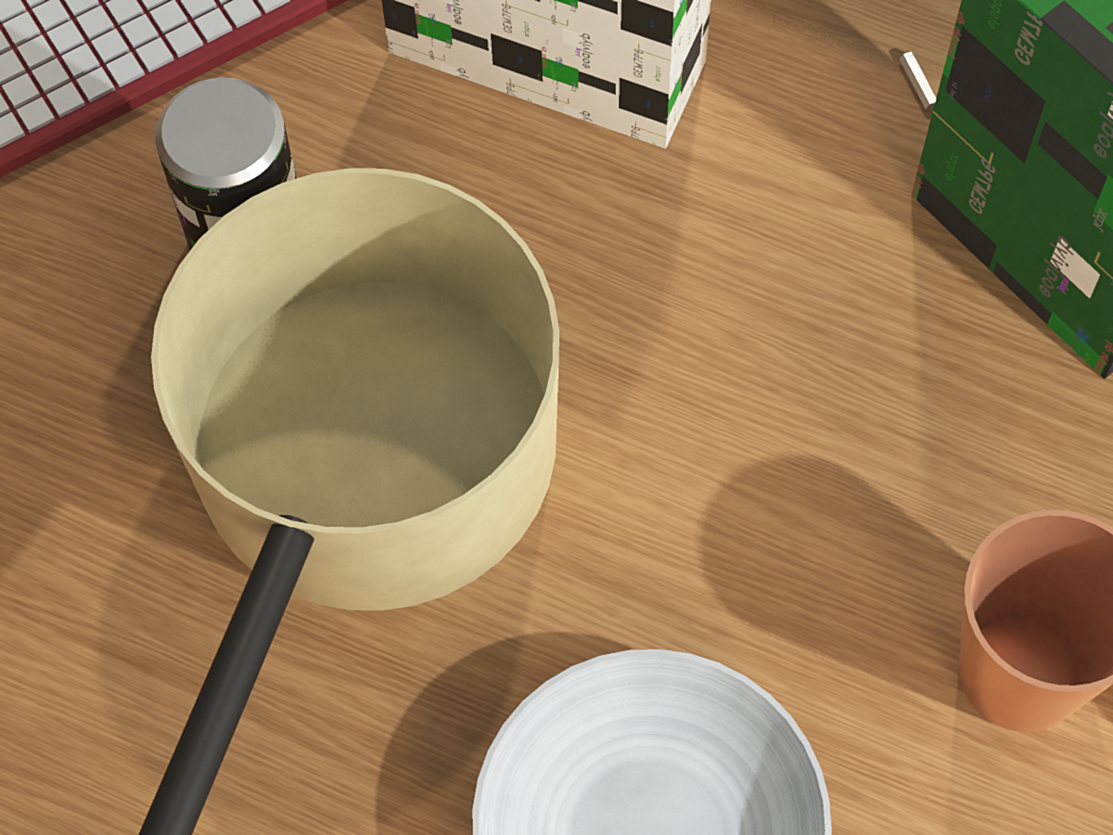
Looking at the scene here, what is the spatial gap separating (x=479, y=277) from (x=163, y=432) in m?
0.19

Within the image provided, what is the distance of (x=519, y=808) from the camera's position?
111.0 centimetres

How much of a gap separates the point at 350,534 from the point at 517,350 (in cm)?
20.0

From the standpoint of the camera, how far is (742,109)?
1.30 meters

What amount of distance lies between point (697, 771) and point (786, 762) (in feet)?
0.15

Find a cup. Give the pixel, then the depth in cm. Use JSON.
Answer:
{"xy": [1038, 619], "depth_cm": 115.9}

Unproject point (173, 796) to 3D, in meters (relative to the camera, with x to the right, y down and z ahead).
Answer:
(-0.167, 0.165, 0.985)

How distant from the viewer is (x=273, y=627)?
1.04 meters

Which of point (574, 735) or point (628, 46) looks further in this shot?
point (628, 46)

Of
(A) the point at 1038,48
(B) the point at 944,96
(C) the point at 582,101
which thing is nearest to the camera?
(A) the point at 1038,48

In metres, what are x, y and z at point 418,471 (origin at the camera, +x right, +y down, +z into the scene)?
(-0.073, 0.029, 1.199)

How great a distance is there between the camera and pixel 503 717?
45.11 inches

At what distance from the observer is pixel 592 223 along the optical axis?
1265 mm

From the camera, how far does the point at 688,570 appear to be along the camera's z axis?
117.8cm

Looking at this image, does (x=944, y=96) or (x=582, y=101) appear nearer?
(x=944, y=96)

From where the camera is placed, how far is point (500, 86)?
129.7cm

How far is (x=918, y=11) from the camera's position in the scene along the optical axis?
1.32 m

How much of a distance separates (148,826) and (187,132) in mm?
365
